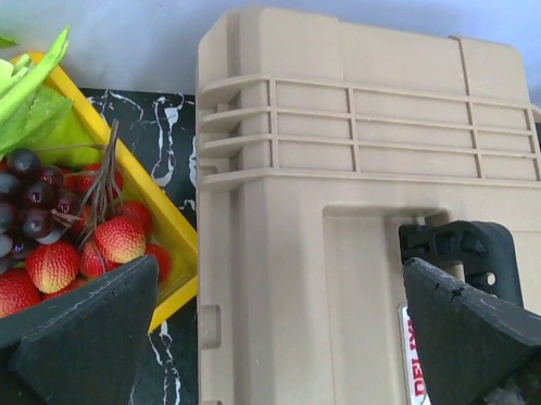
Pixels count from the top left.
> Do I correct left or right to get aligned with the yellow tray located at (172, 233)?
left
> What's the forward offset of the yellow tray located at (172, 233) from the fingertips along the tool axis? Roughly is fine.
15cm
